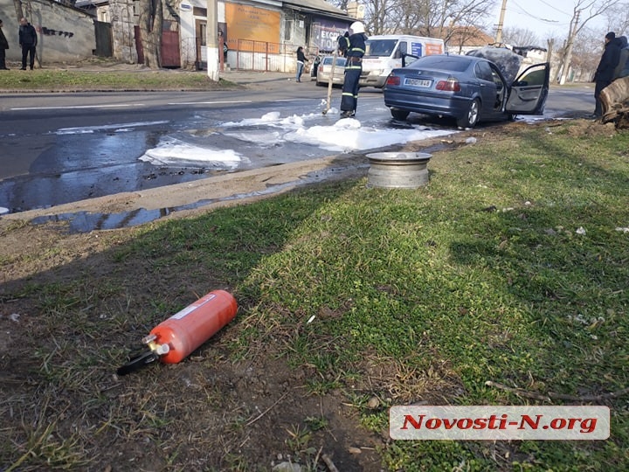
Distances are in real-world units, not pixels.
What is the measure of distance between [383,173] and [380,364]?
3.09 metres

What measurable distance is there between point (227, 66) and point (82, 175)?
26030 mm

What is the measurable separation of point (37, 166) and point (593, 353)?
21.4ft

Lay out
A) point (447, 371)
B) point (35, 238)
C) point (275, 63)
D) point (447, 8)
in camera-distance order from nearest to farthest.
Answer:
point (447, 371) → point (35, 238) → point (275, 63) → point (447, 8)

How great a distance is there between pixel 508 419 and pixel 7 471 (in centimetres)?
193

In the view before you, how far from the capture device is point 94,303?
8.84 ft

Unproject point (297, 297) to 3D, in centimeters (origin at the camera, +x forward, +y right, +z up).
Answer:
(280, -10, -37)

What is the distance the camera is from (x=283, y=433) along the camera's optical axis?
1.91 meters

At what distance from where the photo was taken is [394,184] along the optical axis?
503cm

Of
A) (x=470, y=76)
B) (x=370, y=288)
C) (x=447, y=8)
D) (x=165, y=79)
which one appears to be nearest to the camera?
(x=370, y=288)

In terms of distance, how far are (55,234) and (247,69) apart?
96.2ft

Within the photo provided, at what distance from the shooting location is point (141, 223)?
14.4 ft

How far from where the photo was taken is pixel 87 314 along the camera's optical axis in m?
2.60

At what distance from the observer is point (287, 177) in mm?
6223

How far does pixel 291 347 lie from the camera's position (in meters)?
2.39

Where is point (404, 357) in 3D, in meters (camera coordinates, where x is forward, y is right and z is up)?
(2.30, 0.45, -0.60)

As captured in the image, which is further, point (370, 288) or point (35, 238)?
point (35, 238)

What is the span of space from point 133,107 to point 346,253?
33.4 feet

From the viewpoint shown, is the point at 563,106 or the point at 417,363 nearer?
the point at 417,363

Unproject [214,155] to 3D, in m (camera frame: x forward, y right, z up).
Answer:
(7.31, -1.58, 1.27)

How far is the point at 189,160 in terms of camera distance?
22.8 ft

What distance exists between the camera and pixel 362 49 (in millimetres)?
11516

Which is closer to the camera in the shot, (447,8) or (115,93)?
(115,93)
